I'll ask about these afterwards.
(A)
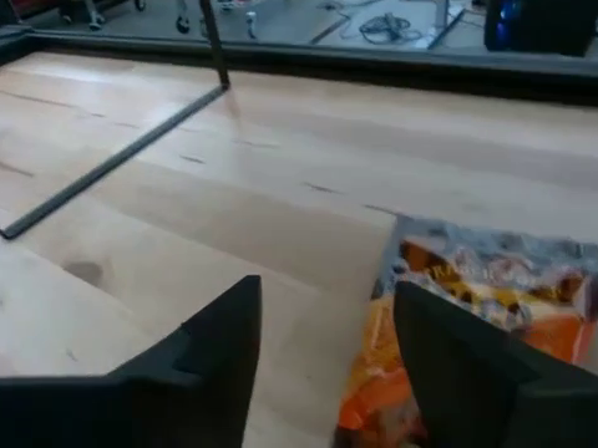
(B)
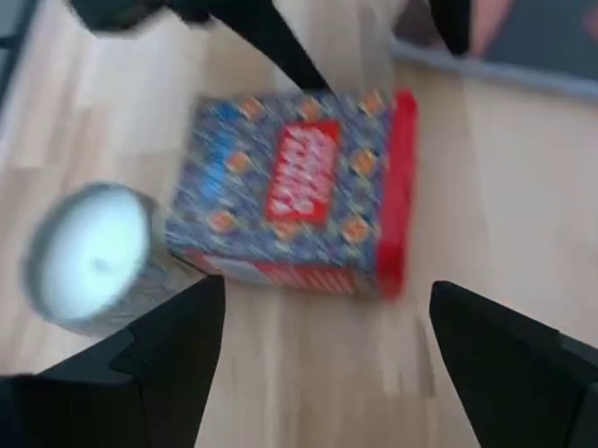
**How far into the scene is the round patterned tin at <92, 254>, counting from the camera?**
0.160 m

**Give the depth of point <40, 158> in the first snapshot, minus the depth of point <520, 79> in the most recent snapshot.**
0.121 m

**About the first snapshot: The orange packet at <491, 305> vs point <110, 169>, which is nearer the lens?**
The orange packet at <491, 305>

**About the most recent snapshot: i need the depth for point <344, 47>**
0.205 m

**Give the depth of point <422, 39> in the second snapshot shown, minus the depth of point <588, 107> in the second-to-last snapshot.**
-0.046 m

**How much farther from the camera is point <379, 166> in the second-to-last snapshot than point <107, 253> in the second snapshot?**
0.067 m

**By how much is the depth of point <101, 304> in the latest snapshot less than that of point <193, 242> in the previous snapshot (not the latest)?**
0.055 m

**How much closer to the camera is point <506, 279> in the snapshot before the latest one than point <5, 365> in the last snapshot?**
0.030 m

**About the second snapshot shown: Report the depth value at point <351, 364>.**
0.149 m

